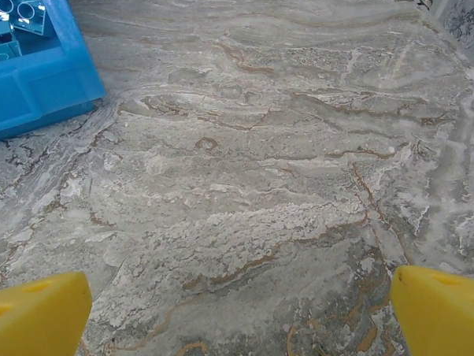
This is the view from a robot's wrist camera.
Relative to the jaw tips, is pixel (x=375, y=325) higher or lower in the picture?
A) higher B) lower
B
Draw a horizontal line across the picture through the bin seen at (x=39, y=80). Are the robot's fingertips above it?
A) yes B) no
B
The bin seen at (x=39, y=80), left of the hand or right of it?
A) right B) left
B
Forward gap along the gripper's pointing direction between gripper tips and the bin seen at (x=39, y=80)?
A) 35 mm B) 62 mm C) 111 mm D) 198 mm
C
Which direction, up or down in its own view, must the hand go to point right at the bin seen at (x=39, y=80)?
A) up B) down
A
